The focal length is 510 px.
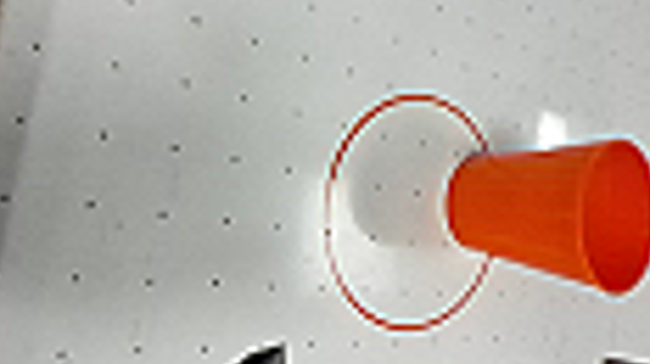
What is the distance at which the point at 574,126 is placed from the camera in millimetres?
338

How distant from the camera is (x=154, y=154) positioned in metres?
0.198

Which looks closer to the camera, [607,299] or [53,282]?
[53,282]

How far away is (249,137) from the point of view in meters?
0.218

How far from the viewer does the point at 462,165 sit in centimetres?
27.8

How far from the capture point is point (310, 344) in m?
0.239

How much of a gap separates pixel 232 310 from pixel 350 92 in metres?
0.112

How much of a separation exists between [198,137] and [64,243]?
0.199ft

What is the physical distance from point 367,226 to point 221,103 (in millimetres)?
93

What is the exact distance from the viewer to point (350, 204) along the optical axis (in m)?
0.246

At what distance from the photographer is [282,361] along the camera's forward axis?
12.6 centimetres

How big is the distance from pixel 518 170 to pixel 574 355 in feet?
0.594

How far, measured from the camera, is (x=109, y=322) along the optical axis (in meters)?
0.194

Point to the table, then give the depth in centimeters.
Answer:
(165,98), 19.9 centimeters

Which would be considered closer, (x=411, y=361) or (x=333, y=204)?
(x=333, y=204)

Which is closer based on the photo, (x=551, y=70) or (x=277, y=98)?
(x=277, y=98)

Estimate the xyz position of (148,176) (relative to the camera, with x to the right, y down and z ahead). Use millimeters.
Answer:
(-67, -2, 198)

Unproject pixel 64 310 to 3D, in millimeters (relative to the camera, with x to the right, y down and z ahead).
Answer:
(-91, 45, 186)
